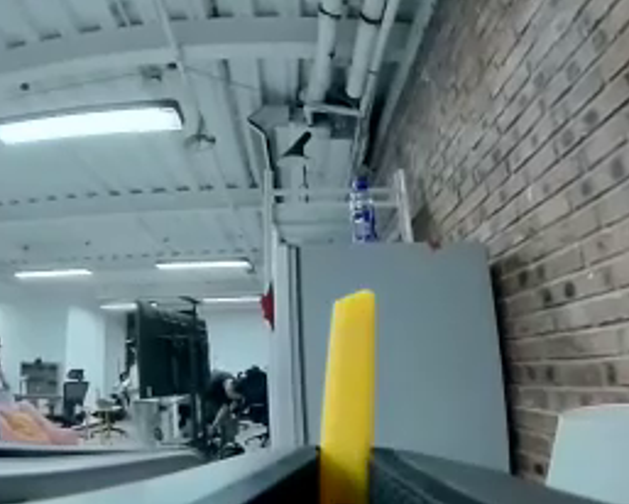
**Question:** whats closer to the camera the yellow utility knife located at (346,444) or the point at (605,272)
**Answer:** The yellow utility knife located at (346,444)

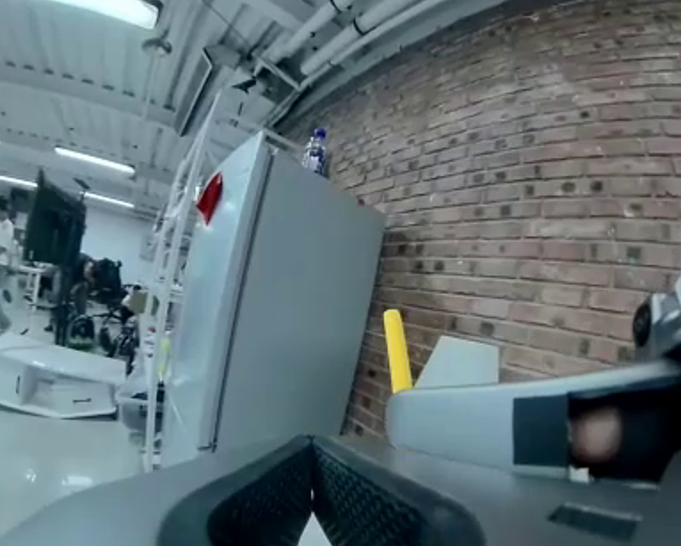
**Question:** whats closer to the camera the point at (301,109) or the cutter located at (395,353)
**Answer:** The cutter located at (395,353)

